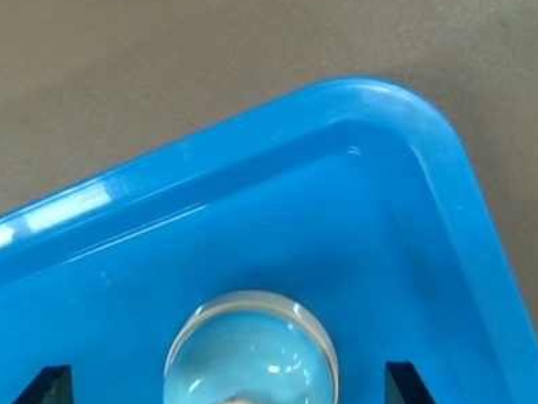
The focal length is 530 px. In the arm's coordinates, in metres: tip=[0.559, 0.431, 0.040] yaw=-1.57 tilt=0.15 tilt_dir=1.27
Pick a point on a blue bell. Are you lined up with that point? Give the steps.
Blue bell: pixel (248, 386)
Going straight down, the gripper lands at: (230, 369)
Gap right in the picture ≈ 0.006 m
Gap up in the picture ≈ -0.005 m
Picture right, in the arm's axes = (cos(yaw), sin(yaw)) = (cos(-1.57), sin(-1.57)) = (0.001, -1.000)
Picture up, in the arm's axes = (-sin(yaw), cos(yaw)) = (1.000, 0.001)
Move = gap right × picture right + gap up × picture up = 0.006 × (0.001, -1.000) + (-0.005) × (1.000, 0.001) = (-0.005, -0.006) m
Target = tip + move = (0.559, 0.431) + (-0.005, -0.006) = (0.554, 0.425) m
Length of the move = √((-0.005)² + (-0.006)²) = 0.008 m
Lined up (within 0.02 m)? 0.008 < 0.02, so yes
